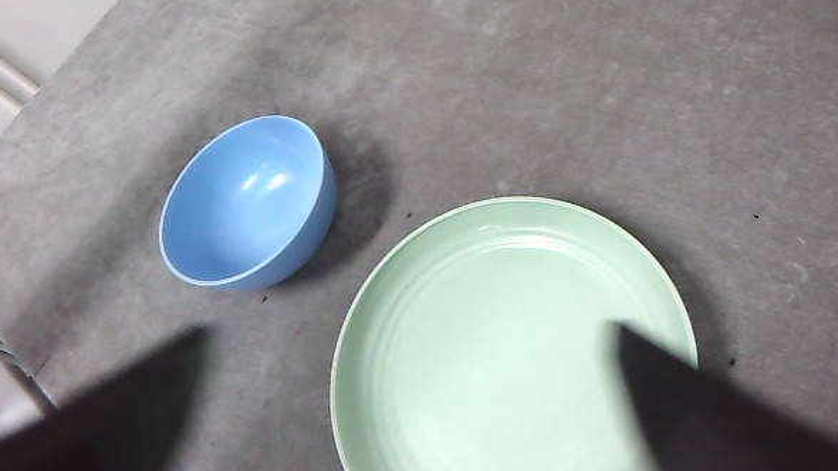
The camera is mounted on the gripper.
* **fingertips to the plate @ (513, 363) along approach axis (millimetres):** 192
* **shift to point the jaws at the plate (millimetres; use signs: + is left and up):** [-56, -147]
* **measured fingertip distance to the bowl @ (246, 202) (millimetres):** 400
